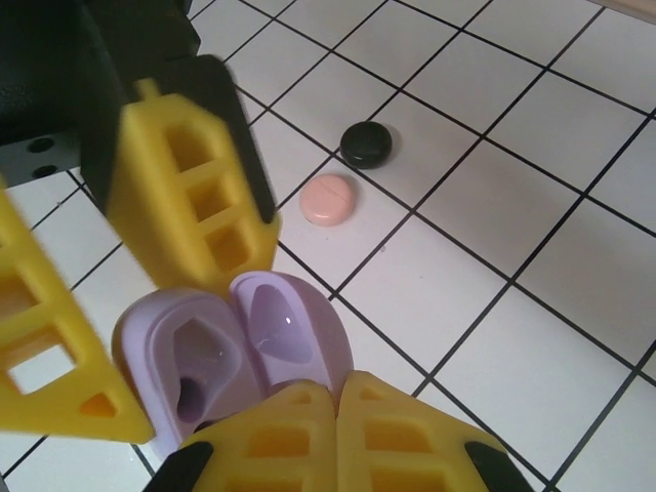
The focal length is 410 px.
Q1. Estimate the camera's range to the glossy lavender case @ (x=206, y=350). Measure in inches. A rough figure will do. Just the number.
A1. 3

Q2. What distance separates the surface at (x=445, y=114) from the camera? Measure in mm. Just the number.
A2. 392

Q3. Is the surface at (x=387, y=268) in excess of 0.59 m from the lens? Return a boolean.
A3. false

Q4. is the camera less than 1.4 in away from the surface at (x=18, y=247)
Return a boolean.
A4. false

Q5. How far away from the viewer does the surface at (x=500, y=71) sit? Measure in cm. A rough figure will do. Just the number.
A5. 40

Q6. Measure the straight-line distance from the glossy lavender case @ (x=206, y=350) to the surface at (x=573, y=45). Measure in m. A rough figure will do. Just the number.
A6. 0.47

